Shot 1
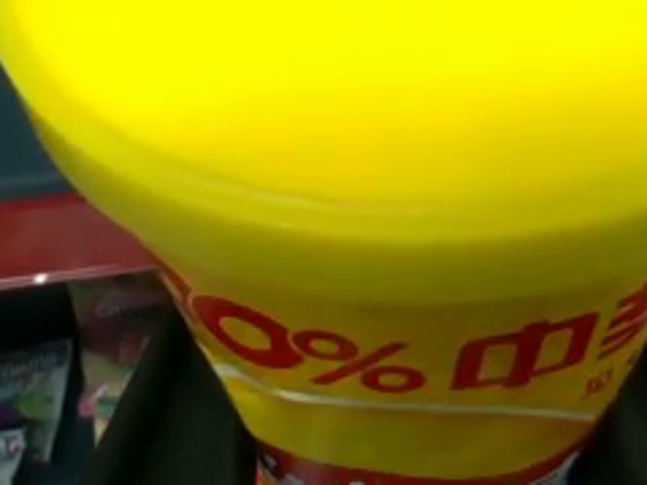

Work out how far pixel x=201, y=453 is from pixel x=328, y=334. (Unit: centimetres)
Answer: In the real scene, pixel x=201, y=453 and pixel x=328, y=334 are separated by 2.8 centimetres, point to point.
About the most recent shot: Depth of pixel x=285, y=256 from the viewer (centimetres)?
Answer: Looking through the camera, pixel x=285, y=256 is about 5.3 centimetres away.
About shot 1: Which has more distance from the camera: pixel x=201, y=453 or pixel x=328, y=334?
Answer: For pixel x=328, y=334 versus pixel x=201, y=453, the deeper object is pixel x=201, y=453.
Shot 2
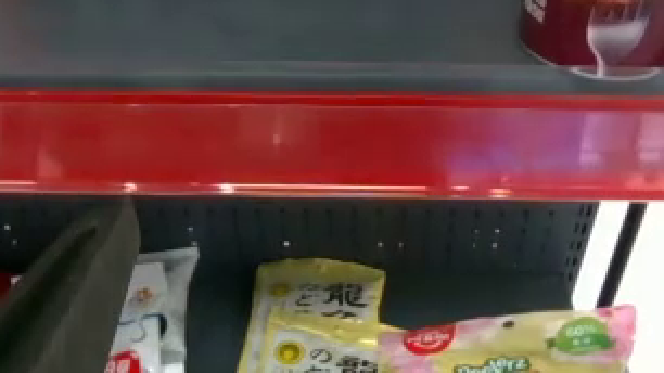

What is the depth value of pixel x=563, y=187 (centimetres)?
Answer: Looking through the camera, pixel x=563, y=187 is about 27.5 centimetres away.
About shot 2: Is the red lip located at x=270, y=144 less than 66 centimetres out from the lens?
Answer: yes
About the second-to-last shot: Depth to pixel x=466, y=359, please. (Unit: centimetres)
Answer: The estimated depth of pixel x=466, y=359 from the camera is 6.3 centimetres.
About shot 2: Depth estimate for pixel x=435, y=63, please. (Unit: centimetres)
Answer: The z-distance from the camera to pixel x=435, y=63 is 27.2 centimetres.
